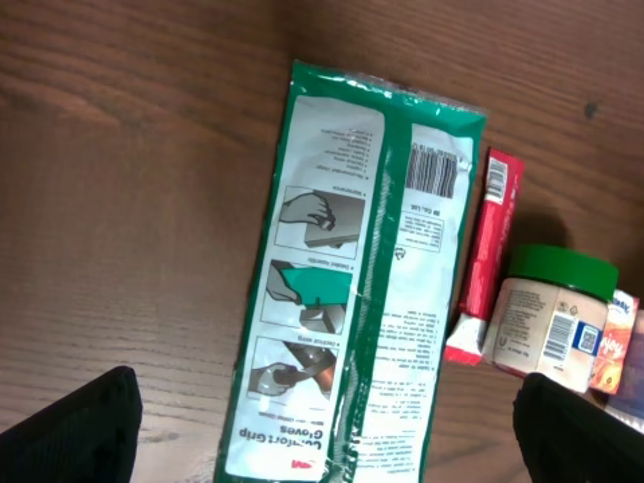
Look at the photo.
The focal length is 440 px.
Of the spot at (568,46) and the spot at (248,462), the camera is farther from the spot at (568,46).
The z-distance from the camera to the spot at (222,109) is 27.7 cm.
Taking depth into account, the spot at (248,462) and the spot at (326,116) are 21.9 cm apart.
